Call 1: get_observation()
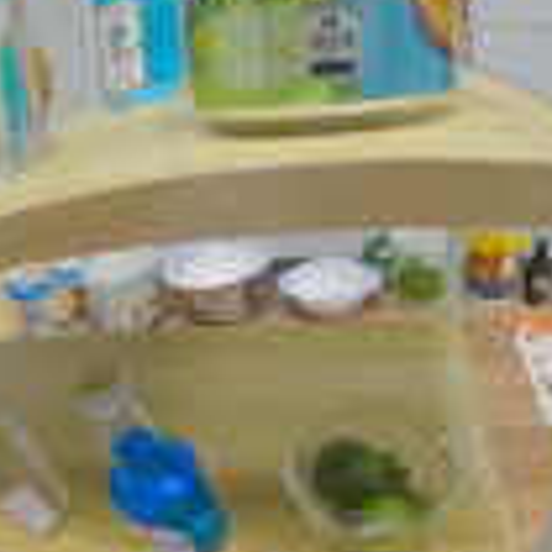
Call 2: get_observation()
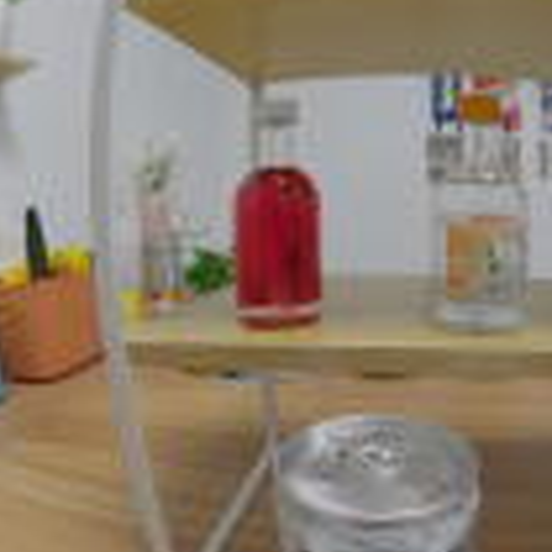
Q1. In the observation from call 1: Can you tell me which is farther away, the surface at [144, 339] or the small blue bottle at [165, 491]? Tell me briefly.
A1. I think the surface at [144, 339].

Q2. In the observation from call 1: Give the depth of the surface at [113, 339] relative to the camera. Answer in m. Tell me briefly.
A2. I'd say 0.339 meters.

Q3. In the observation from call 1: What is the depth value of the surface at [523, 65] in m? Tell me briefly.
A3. It's 1.548 meters away.

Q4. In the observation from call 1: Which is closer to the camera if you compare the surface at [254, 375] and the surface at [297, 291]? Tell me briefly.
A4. The surface at [254, 375] sits closer.

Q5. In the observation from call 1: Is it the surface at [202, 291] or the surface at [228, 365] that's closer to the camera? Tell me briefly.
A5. That's the surface at [228, 365].

